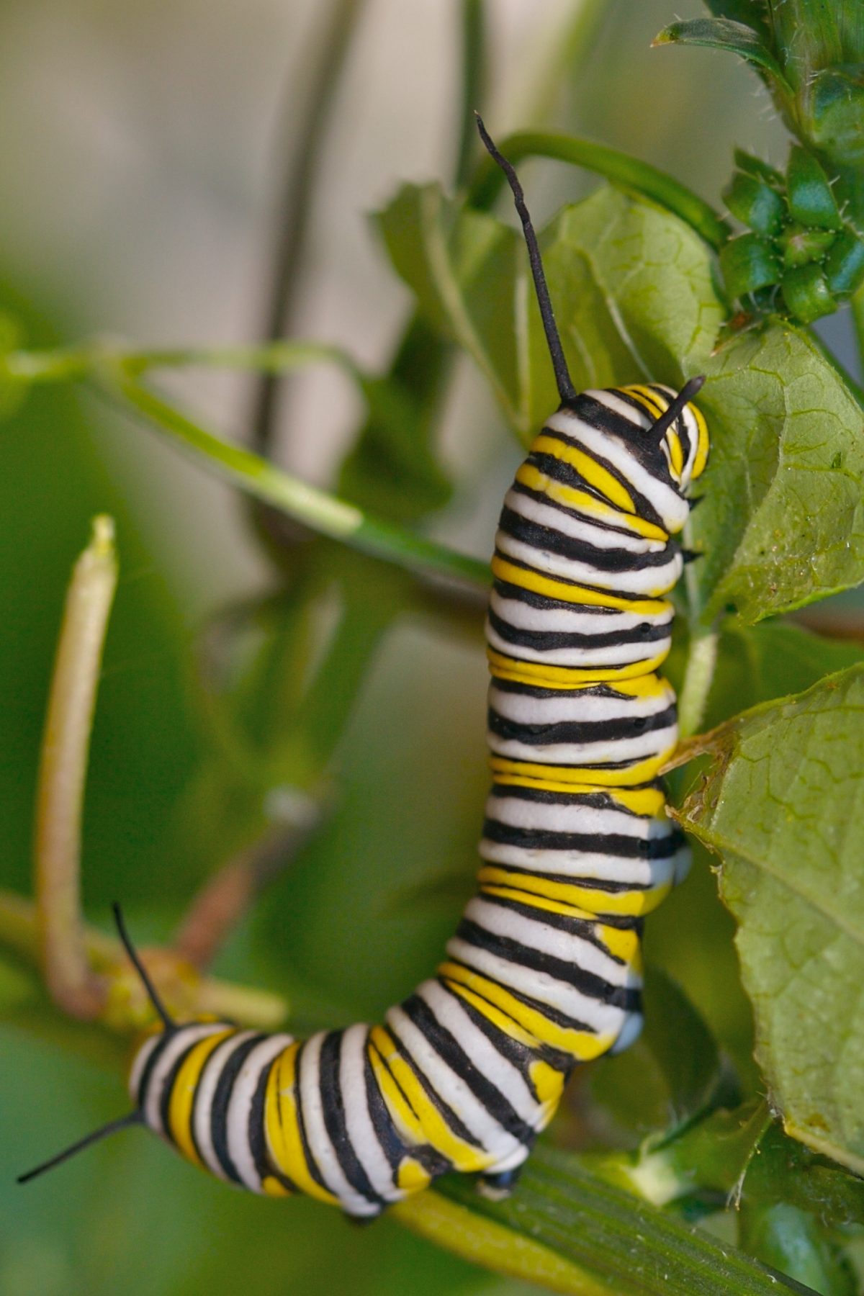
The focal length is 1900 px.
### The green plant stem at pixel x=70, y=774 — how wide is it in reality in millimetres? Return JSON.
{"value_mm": 2}

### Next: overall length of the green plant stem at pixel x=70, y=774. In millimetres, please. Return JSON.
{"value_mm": 21}

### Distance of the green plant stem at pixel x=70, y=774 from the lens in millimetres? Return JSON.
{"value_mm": 82}

